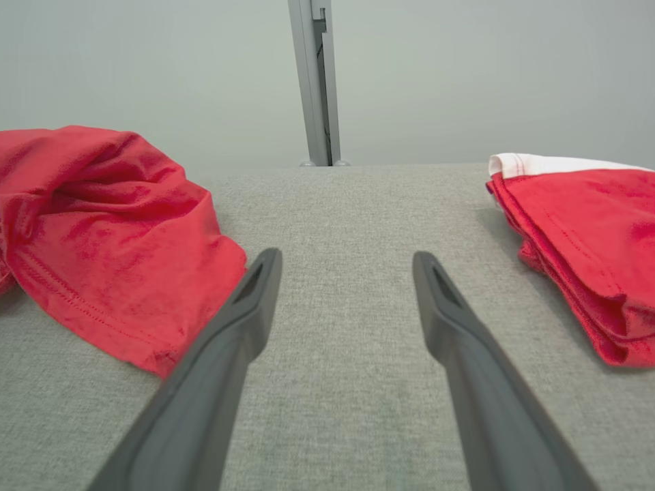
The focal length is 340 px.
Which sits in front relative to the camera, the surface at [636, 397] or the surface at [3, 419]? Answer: the surface at [636, 397]
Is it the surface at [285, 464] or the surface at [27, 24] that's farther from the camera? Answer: the surface at [27, 24]
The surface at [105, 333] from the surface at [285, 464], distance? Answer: ~4.6 inches
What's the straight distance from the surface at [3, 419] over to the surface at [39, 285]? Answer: ~2.7 inches
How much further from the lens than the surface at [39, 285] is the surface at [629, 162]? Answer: ~14.7 inches
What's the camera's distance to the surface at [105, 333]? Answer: ~7.2 inches
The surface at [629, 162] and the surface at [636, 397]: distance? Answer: ~25.2 inches
